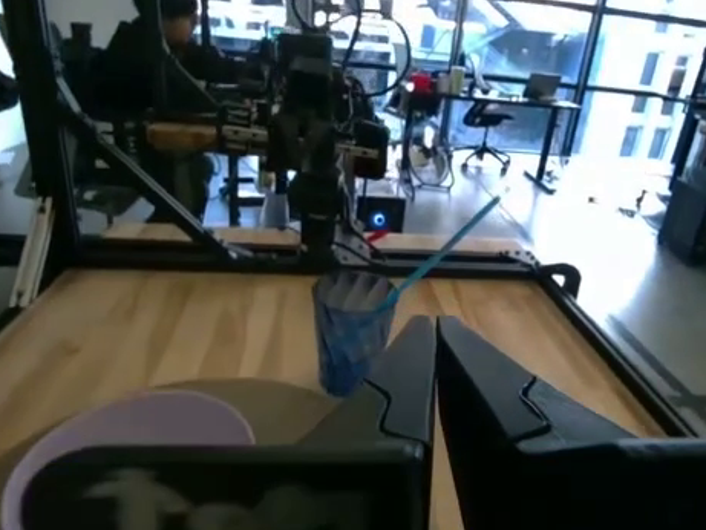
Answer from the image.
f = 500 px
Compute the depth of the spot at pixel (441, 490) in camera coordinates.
Maybe 42.7 centimetres.

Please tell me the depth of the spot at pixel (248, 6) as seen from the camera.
That's 367.1 centimetres.

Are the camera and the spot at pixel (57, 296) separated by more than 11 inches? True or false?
True

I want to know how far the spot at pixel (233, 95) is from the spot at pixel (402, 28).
About 254.0 centimetres apart.

